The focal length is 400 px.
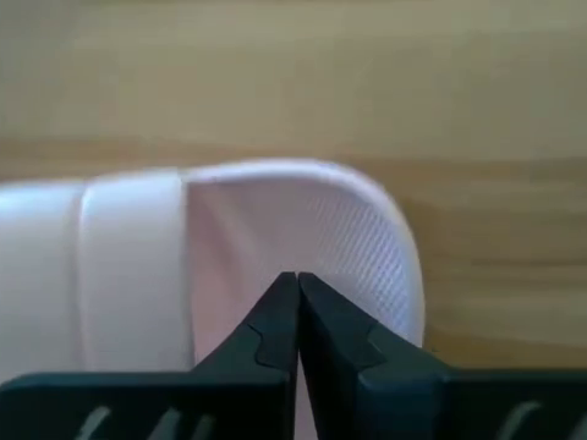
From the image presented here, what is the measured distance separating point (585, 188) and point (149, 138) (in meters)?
0.14

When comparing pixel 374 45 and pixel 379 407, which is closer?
pixel 379 407

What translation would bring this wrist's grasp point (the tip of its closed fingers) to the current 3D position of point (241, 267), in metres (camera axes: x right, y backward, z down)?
(-0.019, -0.016, -0.004)

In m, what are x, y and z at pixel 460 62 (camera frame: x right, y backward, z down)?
(0.049, -0.121, -0.047)

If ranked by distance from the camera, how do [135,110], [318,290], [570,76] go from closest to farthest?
1. [318,290]
2. [570,76]
3. [135,110]

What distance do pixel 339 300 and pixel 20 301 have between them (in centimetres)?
9.0

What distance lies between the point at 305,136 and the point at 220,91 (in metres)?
0.03

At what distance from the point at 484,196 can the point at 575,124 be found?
0.03 m

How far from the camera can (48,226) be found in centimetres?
10.8

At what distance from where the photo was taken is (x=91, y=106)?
0.14 m

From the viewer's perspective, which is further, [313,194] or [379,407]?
[313,194]

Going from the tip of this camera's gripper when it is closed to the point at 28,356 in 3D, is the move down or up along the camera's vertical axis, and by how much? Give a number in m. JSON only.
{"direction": "down", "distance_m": 0.020}

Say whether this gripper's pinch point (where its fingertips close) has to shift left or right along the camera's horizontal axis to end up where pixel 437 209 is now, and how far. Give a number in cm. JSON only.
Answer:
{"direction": "right", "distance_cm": 4.0}

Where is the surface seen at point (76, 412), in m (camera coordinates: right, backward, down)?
(-0.019, -0.034, 0.017)

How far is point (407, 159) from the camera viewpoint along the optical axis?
0.12 metres

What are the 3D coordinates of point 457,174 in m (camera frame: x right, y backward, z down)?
(0.048, -0.120, -0.013)

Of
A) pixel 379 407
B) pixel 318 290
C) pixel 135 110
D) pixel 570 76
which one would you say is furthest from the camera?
pixel 135 110

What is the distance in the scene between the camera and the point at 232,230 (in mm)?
124

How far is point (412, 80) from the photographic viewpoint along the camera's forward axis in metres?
0.12

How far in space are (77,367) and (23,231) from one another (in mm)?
42

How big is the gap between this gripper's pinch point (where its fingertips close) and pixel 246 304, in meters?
0.03

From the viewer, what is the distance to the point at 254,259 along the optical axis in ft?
0.41

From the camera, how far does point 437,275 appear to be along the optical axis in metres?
0.12

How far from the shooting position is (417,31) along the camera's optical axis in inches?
4.89

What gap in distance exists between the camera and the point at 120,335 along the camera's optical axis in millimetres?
105

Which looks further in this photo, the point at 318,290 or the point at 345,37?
the point at 345,37
